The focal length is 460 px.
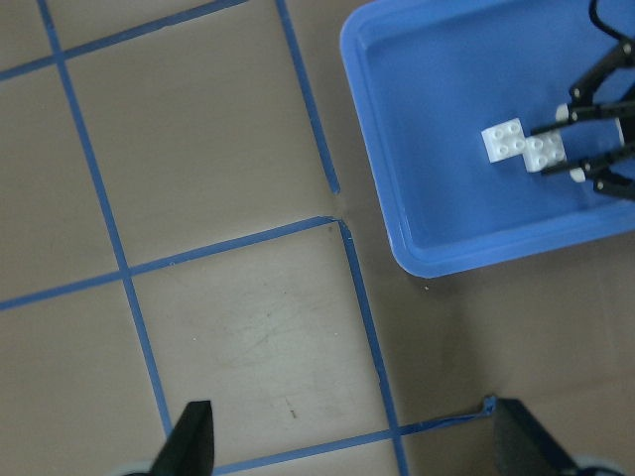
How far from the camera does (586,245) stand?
47.3cm

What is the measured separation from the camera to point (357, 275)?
0.486 meters

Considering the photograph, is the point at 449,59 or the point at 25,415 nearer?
the point at 449,59

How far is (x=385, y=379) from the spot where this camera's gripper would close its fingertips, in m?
0.349

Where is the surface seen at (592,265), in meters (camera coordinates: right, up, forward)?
(0.280, -0.029, 0.473)

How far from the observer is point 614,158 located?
1.272ft

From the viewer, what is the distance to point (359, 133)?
0.477 meters

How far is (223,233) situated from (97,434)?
0.880ft

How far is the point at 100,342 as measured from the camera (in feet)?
1.653

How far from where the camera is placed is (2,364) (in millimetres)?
510

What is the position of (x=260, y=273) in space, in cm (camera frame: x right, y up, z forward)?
(-6.6, -3.9, 49.1)

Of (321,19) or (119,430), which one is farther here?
(119,430)

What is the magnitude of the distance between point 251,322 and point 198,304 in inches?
2.37

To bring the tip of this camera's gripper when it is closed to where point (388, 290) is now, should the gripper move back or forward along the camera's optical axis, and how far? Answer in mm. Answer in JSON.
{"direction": "forward", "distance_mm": 325}

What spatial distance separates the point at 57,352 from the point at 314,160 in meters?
0.354

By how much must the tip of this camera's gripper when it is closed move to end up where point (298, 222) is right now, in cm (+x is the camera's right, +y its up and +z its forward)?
(-3.7, 7.4, 32.6)

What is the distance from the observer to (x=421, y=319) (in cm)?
48.6

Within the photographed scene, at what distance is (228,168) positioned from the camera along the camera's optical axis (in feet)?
1.595

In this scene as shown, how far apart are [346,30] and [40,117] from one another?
33.8cm

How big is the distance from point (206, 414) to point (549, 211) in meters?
0.434

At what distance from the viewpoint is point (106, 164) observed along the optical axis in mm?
492

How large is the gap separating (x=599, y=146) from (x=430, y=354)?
0.892 ft

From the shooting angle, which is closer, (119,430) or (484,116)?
(484,116)

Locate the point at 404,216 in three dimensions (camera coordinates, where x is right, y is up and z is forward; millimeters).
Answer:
(85, 21, 472)

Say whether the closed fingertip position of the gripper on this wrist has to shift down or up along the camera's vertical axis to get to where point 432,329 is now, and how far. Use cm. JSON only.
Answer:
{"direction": "down", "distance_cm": 4.0}
